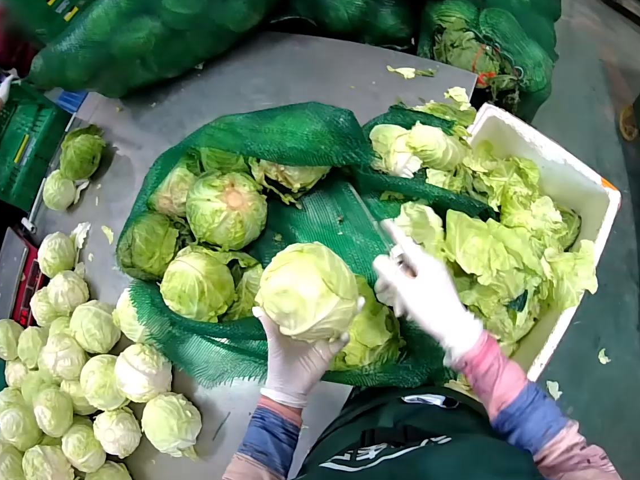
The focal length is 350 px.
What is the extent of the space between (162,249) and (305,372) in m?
0.38

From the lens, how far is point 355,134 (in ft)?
1.86

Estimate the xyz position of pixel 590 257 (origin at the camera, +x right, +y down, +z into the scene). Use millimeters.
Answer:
(614, 31, 609)

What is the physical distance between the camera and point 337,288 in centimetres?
37.5

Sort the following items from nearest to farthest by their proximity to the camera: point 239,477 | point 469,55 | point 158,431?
point 239,477
point 158,431
point 469,55

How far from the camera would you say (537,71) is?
668 mm

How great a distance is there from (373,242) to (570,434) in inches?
18.06

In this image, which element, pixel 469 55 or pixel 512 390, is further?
pixel 469 55

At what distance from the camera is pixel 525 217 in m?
0.58

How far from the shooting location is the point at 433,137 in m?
0.60

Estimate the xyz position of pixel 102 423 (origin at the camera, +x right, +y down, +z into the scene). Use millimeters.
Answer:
(-485, 390, 564)

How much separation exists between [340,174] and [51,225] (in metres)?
0.99

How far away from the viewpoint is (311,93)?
0.77m

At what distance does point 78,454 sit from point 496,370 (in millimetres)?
815

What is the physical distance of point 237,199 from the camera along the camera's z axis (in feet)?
1.92

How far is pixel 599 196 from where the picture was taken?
2.229ft

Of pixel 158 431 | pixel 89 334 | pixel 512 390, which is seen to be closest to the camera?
pixel 512 390

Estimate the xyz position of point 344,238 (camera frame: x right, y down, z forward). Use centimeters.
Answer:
(4.6, -0.2, 65.4)

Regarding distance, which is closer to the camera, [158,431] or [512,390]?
[512,390]

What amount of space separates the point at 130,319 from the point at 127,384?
0.14m

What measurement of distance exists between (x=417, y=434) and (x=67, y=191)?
1.08m

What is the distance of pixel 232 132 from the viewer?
618 millimetres

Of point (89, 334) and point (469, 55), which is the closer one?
point (89, 334)
